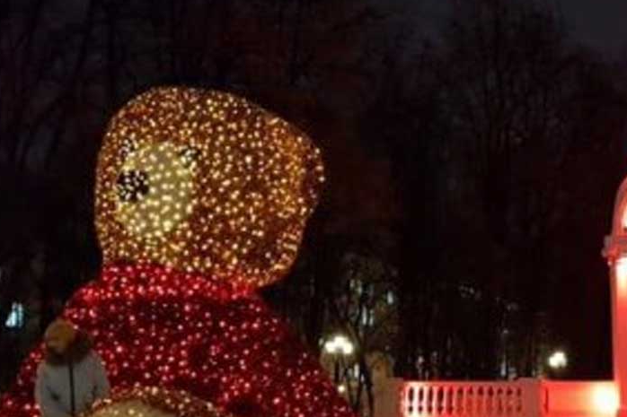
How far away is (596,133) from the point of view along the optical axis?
2823 centimetres

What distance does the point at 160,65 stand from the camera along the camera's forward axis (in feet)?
61.3

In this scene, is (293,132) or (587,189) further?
(587,189)

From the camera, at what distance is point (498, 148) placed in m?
29.0

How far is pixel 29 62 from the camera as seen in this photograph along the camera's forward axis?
16627 millimetres

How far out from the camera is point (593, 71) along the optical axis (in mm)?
28996

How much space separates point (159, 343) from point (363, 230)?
14.6m

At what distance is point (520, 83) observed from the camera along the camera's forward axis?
95.4 ft

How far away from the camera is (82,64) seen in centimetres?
1742

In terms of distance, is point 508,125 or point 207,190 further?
point 508,125

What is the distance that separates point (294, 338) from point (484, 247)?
1961cm

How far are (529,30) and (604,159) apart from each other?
409 centimetres

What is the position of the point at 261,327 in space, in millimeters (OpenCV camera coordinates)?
(-381, 882, 8208)

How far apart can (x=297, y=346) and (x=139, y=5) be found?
11546 millimetres

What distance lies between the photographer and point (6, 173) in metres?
17.7

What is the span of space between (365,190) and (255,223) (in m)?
11.8

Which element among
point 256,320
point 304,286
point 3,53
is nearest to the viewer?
point 256,320

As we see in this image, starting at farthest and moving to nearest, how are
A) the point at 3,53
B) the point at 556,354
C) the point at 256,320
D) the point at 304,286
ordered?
the point at 556,354 → the point at 304,286 → the point at 3,53 → the point at 256,320

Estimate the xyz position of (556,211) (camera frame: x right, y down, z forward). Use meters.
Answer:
(6.02, 0.07, 27.96)

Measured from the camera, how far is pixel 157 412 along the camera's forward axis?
6391 millimetres

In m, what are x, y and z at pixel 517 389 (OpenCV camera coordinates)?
(2.91, 2.59, 15.98)

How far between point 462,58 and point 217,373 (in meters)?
22.6

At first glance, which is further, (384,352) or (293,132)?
(384,352)
